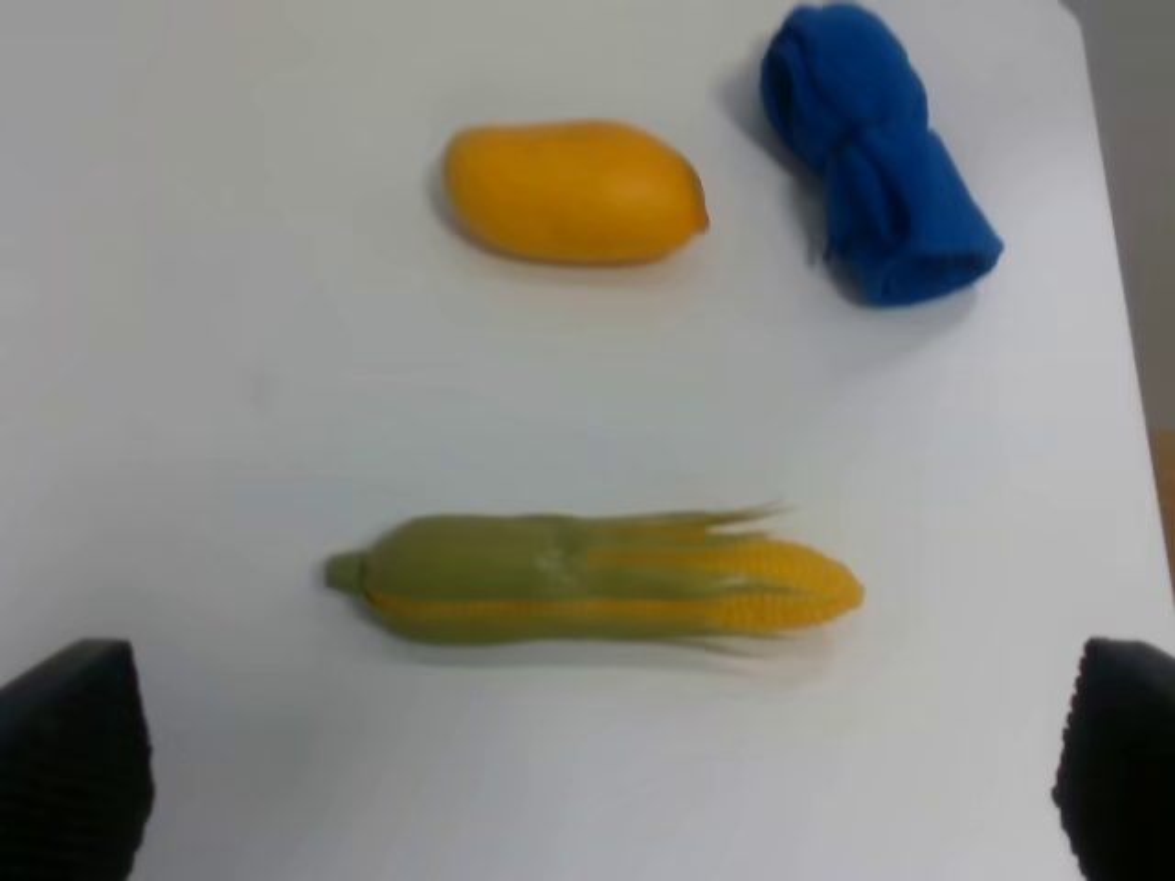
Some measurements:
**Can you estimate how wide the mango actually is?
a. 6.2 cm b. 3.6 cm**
a

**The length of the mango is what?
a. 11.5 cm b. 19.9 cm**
a

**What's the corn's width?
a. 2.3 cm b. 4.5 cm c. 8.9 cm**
b

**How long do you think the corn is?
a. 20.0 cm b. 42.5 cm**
a

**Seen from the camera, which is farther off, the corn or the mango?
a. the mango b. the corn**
a

